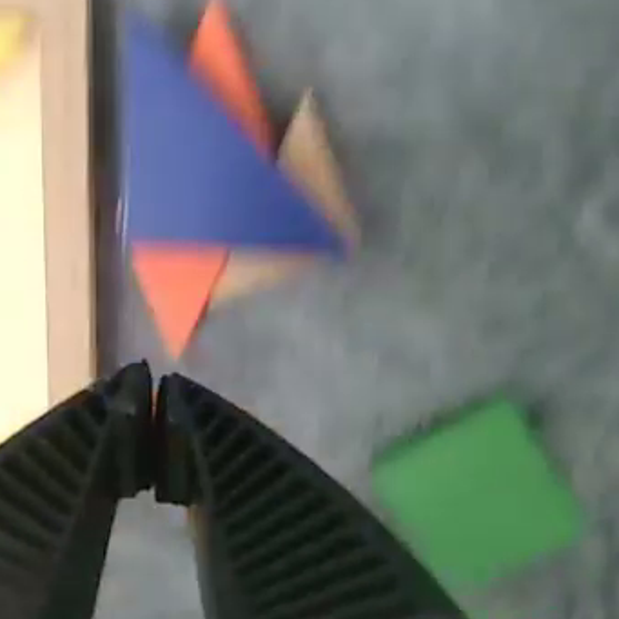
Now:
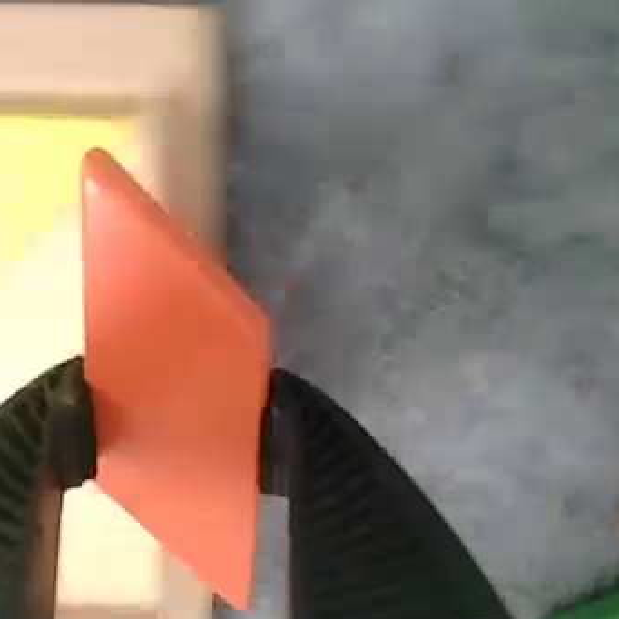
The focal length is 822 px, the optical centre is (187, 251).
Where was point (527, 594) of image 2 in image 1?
[364, 437]
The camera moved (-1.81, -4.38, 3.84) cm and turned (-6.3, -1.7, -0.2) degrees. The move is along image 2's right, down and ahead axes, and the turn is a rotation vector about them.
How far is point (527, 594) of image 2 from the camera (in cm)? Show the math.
Match in image 1: (364, 437)
Lens distortion: small
Corrected for the turn = (364, 437) rotated by (6.3, 1.7, 0.2) degrees = (386, 345)
Shift in y = 345 - 594 = -249 px
Pixels from centre = 345 - 251 = 94 px
Depth = (focal length * move down - pixels from centre * move ahead) / shift = (822 * (-4.38) - 94 * 3.84) / (-249) = (-3600.36 - 360.96) / (-249) = -3961.32 / (-249) = 15.9 cm
